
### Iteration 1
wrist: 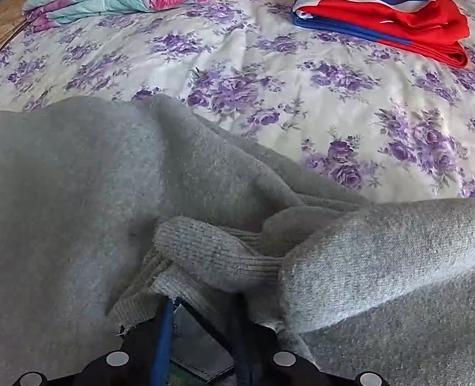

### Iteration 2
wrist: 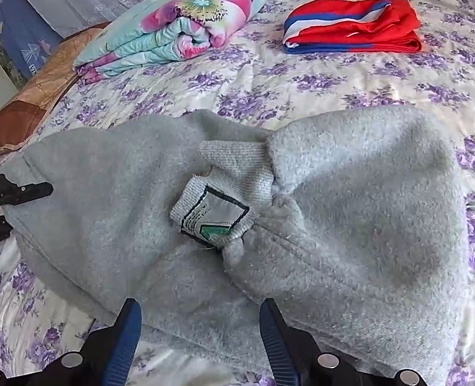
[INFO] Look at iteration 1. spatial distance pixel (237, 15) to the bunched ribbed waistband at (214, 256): 31.6cm
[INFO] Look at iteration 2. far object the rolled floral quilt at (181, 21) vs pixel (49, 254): the rolled floral quilt at (181, 21)
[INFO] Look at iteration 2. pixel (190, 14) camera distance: 42.8cm
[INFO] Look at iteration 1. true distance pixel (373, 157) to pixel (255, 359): 15.5cm
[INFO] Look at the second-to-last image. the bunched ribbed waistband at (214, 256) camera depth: 10.3cm
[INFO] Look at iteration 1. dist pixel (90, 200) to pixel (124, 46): 22.2cm
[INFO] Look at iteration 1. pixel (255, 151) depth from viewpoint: 17.6cm
